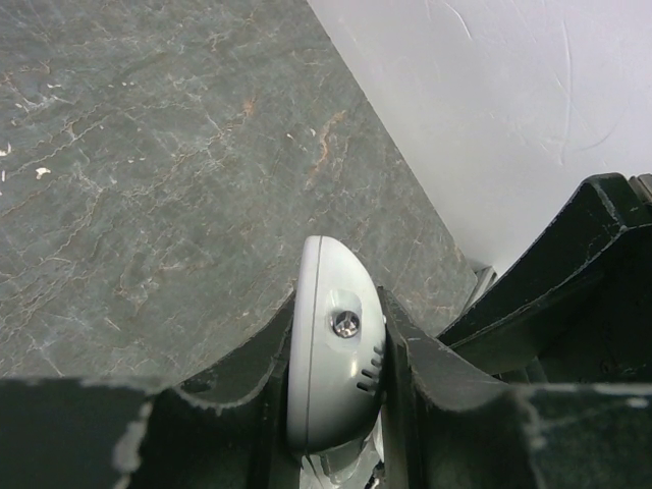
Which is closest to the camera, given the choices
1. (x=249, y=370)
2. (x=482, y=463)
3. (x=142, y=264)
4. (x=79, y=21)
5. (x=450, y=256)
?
(x=482, y=463)

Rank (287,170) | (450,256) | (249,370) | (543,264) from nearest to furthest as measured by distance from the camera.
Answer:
(249,370)
(543,264)
(287,170)
(450,256)

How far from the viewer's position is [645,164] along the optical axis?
1.930 ft

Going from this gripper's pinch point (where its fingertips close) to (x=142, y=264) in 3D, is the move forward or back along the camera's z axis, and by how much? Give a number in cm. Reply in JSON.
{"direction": "forward", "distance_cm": 18.2}

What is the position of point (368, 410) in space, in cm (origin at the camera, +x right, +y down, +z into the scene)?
(0.9, 3.6, 9.4)

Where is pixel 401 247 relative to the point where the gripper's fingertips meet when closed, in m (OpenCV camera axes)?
(0.097, -0.016, 0.441)

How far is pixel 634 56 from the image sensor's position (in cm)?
55.1

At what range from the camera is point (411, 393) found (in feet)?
0.24

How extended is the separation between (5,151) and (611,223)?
34.6 cm

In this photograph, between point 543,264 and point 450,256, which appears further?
point 450,256

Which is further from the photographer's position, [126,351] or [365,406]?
[126,351]

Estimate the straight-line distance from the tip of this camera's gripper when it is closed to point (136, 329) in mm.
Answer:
214

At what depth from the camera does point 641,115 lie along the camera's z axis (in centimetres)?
57.0

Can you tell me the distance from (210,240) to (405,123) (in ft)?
1.55

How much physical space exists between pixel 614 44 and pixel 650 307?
1.962 feet

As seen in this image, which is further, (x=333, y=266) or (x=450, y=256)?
(x=450, y=256)

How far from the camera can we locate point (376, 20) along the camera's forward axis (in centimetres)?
70.4

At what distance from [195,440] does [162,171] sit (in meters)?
0.36

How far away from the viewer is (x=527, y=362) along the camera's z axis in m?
0.18

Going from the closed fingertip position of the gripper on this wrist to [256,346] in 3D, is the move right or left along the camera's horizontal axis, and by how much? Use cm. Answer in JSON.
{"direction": "left", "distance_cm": 2.1}

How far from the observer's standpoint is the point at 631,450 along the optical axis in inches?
1.19

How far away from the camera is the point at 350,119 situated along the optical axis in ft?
2.08

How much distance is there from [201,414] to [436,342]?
0.07 m

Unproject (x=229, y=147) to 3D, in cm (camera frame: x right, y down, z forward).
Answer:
(-9.5, -9.7, 44.2)

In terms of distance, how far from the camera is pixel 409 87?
71.6cm

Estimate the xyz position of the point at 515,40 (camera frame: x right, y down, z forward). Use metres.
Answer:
(0.274, -0.295, 0.614)

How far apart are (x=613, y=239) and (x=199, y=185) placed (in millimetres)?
345
